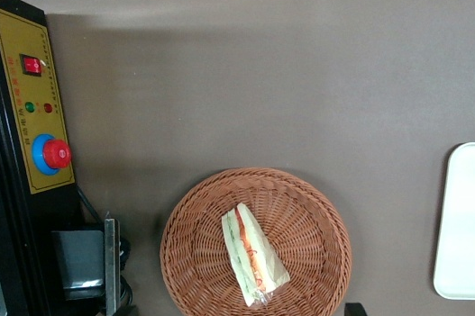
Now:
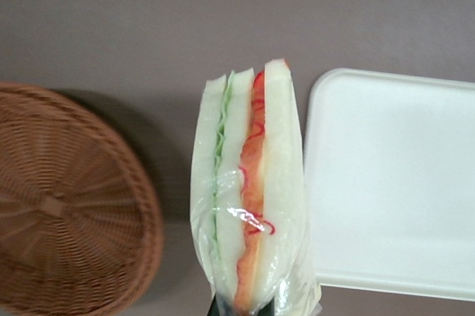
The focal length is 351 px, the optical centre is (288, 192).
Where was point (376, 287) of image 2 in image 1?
out of view
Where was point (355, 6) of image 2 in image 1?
out of view
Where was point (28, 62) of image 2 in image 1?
[248, 151]
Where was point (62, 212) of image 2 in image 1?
hidden
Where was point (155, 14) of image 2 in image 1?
[341, 115]
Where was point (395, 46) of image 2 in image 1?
out of view
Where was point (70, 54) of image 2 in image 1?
[279, 144]
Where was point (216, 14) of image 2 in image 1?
[382, 113]
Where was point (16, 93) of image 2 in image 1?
[260, 173]
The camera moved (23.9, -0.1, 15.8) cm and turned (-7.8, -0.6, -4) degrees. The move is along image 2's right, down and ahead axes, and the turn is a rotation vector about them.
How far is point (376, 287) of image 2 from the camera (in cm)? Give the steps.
Match in image 1: out of view, so can't triangulate
Estimated depth ≈ 46.0 cm
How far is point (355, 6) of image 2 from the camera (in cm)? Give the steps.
Match in image 1: out of view, so can't triangulate
Estimated depth ≈ 35.4 cm
